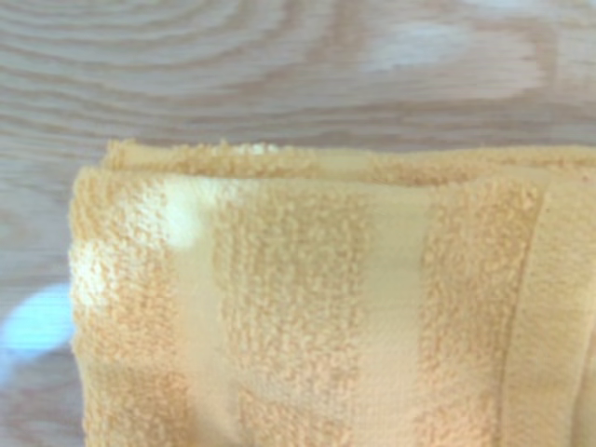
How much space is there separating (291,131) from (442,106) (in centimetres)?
4.3

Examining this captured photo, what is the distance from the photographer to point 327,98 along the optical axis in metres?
0.156

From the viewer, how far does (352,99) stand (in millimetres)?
156

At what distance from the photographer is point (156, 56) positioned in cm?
15.6

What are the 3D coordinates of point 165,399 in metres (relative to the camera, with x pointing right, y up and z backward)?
(-0.034, -0.042, -0.135)

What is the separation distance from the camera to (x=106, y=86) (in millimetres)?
156

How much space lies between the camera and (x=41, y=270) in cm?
15.6

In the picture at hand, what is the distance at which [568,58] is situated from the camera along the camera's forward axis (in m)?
0.156

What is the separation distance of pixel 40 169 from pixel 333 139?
0.082 meters

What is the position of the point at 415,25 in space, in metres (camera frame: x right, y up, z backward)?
(0.031, 0.056, -0.156)

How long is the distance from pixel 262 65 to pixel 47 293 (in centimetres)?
8.7

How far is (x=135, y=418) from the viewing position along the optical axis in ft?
0.445

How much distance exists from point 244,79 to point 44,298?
0.082 metres

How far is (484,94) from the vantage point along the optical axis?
6.15 inches

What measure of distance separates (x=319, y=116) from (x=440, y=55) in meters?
0.037

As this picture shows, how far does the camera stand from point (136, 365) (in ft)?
0.439

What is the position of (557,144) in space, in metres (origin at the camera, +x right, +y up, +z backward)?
(0.069, 0.023, -0.156)
